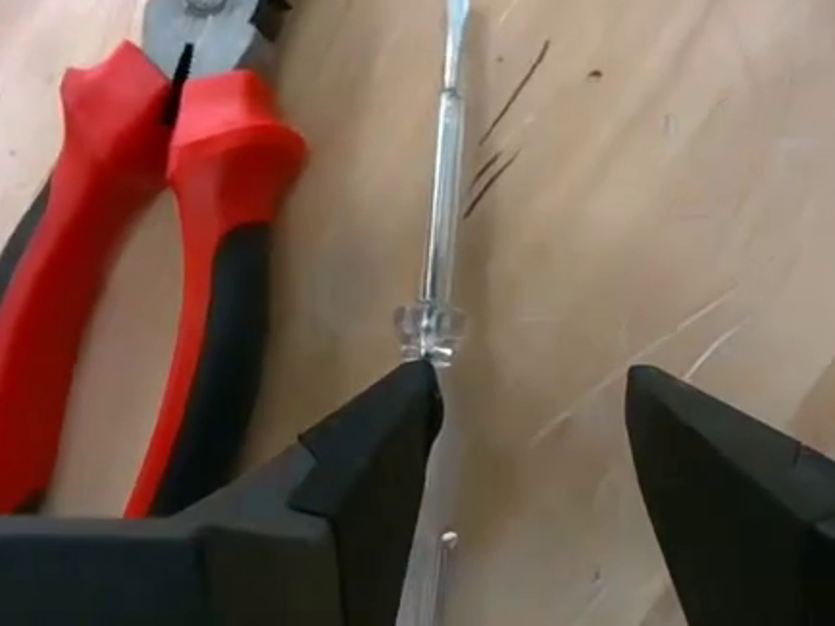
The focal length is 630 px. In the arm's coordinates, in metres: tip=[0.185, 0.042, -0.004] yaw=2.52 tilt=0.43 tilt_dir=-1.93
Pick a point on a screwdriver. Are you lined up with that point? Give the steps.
Screwdriver: at (430, 320)
Where the gripper would land: (525, 391)
Error right in the picture ≈ -0.017 m
Error up in the picture ≈ 0.013 m
Picture right, in the arm's axes = (cos(yaw), sin(yaw)) = (cos(2.52), sin(2.52)) = (-0.813, 0.582)
Picture up, in the arm's axes = (-sin(yaw), cos(yaw)) = (-0.582, -0.813)
Move = error right × picture right + error up × picture up = -0.017 × (-0.813, 0.582) + 0.013 × (-0.582, -0.813) = (0.006, -0.020) m
New position = tip + move = (0.185, 0.042) + (0.006, -0.020) = (0.191, 0.022) m
Distance to move = √(0.006² + (-0.020)²) = 0.021 m
Lined up (within 0.02 m)? 0.021 ≥ 0.02, so no
